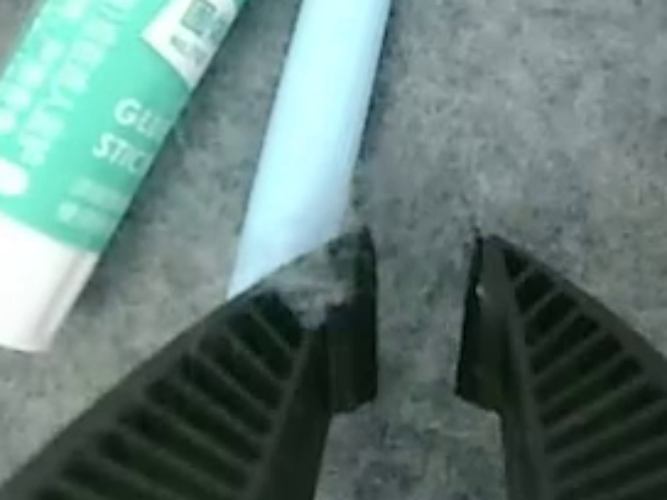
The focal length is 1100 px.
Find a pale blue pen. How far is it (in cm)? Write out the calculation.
Position in the image: (295, 212)
Endpoints: (294, 28), (382, 50)
Size in the image = sqrt((382 - 294)^2 + (50 - 28)^2) = 91 px
Physical size ≈ 1.1 cm
Depth = focal length * physical size / size in the image = 1100 * 1.1 / 91 = 13.3 cm
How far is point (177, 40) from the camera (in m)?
0.123
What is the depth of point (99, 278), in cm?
13.3
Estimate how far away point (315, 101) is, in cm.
13.0
